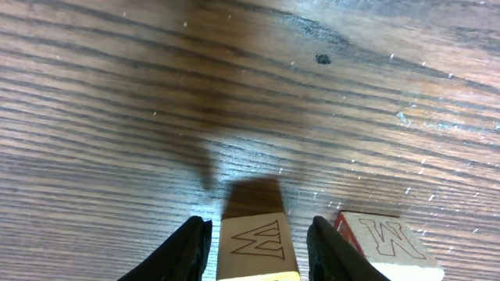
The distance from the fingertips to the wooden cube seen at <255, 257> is 1.0 cm.
